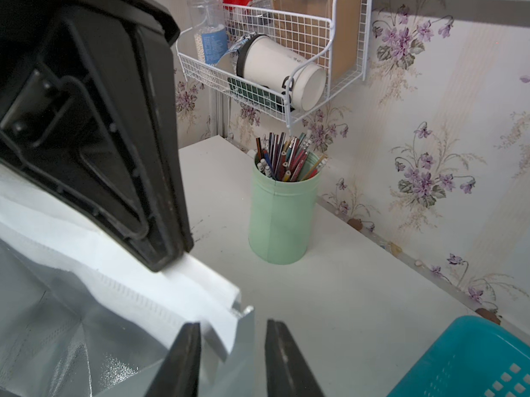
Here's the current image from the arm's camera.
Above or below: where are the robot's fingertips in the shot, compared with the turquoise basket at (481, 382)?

above

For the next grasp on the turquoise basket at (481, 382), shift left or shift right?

right

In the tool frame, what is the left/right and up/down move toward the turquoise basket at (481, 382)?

26.2 cm right / 22.9 cm down

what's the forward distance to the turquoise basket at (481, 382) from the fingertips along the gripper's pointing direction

about 11.7 cm

